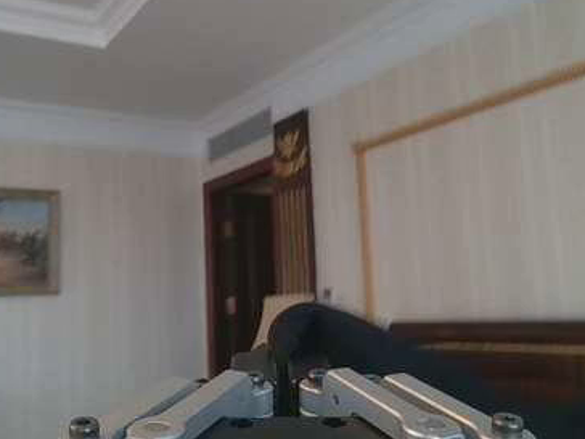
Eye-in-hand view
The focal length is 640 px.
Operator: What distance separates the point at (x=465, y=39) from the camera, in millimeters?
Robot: 2440 mm
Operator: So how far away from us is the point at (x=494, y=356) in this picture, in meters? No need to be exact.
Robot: 2.22 m
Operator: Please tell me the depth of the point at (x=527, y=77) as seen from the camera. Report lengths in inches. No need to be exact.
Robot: 87 in
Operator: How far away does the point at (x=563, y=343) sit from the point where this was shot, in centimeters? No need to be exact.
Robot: 201 cm
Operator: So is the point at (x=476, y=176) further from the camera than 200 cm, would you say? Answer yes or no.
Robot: yes
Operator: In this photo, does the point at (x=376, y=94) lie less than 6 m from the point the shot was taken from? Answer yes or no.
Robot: yes
